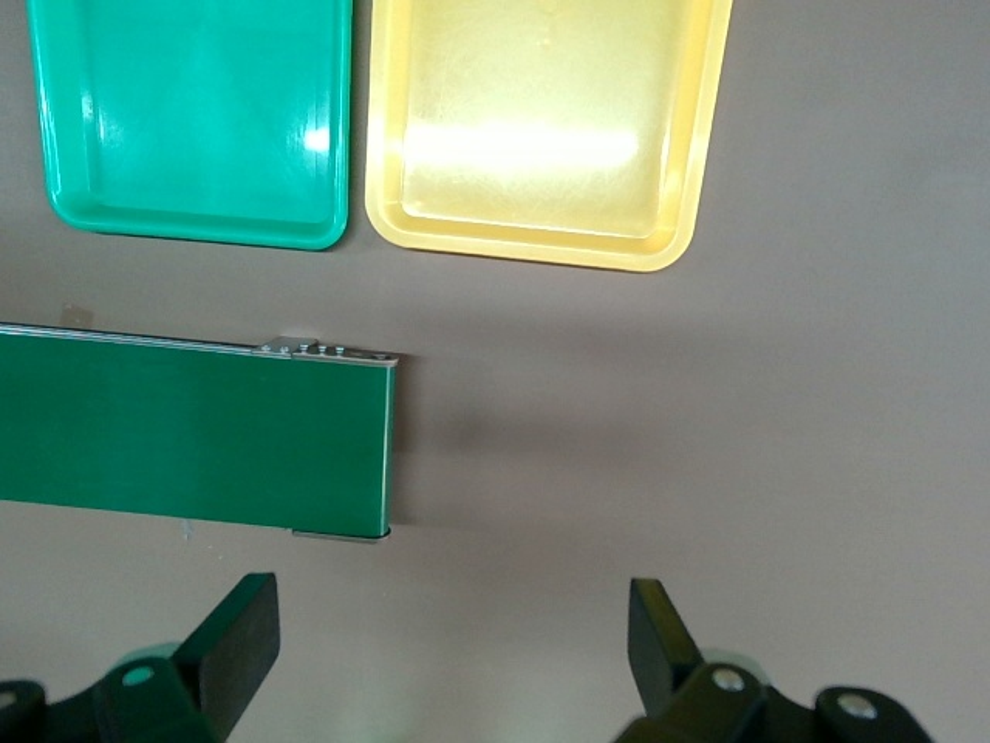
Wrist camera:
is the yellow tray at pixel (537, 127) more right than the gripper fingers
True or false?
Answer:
True
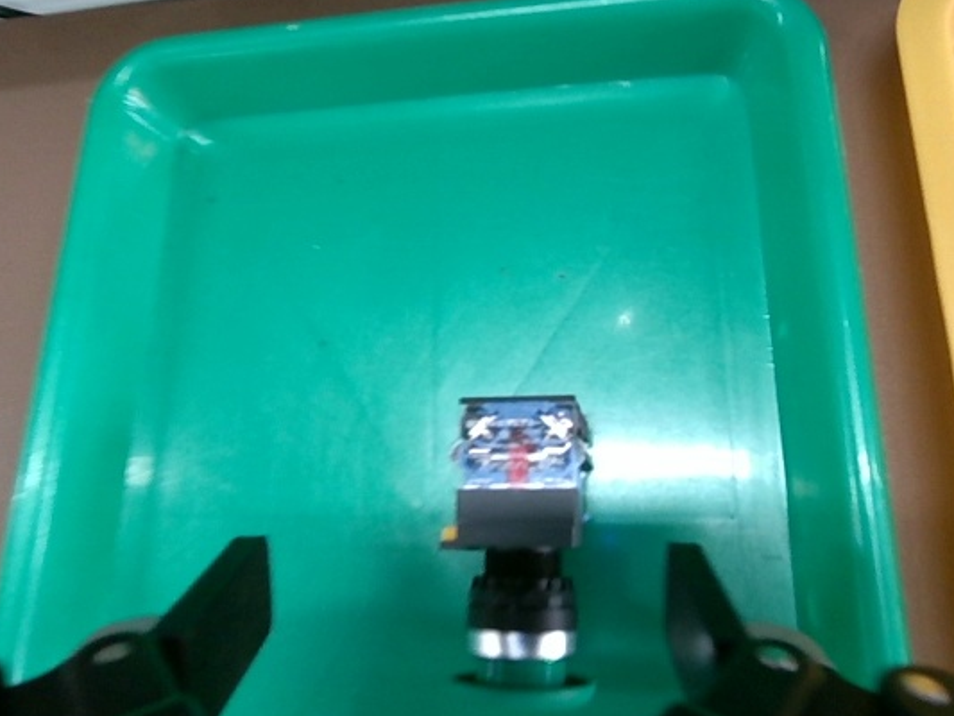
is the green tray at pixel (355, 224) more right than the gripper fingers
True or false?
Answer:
False
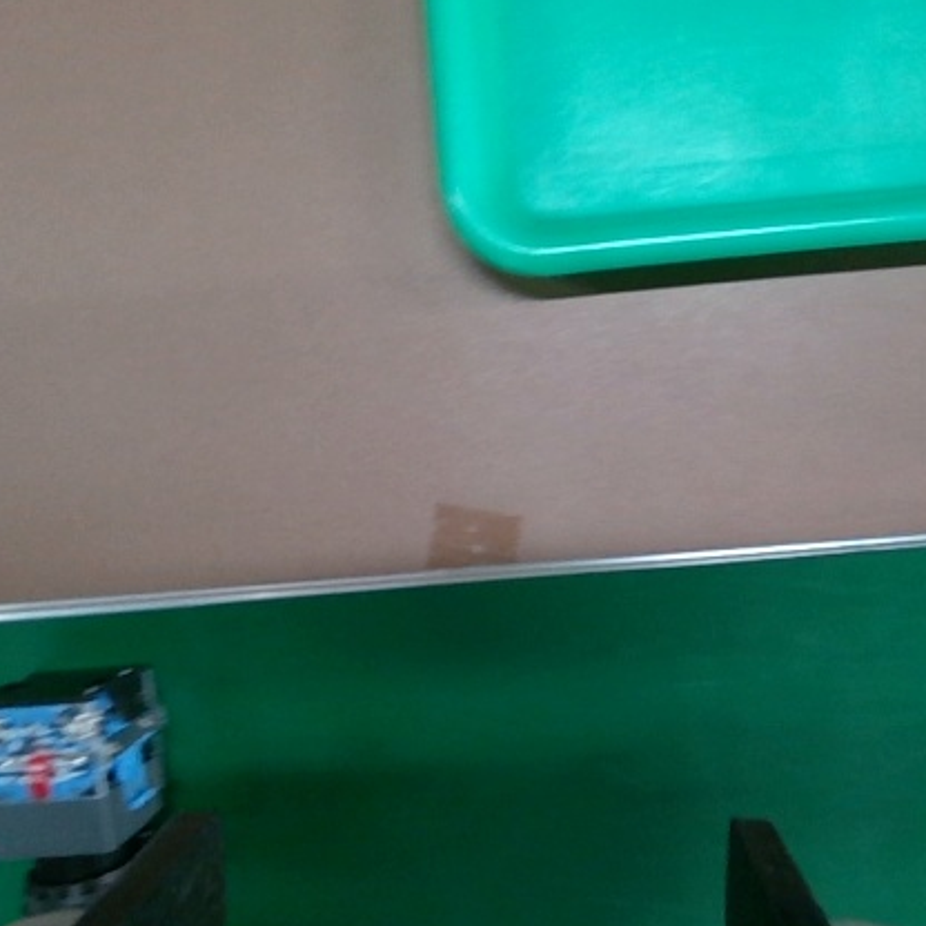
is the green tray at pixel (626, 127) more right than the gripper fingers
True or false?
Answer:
True
